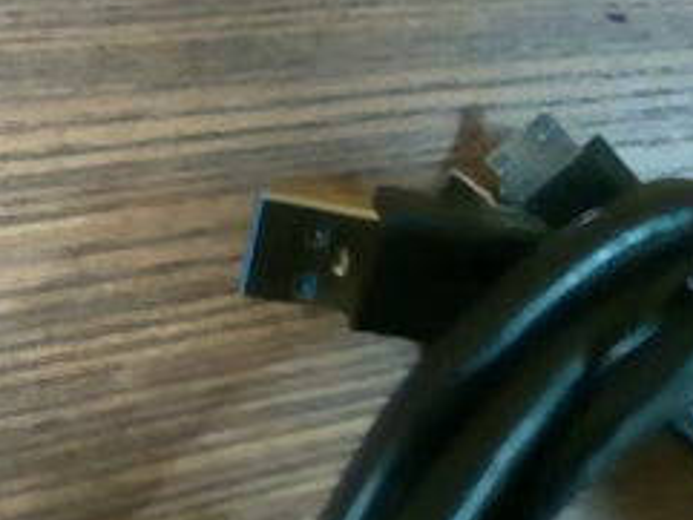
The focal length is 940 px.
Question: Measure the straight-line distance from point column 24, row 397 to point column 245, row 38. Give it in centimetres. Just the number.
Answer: 4.9

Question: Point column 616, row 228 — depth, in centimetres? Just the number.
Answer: 8.5

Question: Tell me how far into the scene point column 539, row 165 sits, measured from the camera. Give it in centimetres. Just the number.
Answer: 12.0

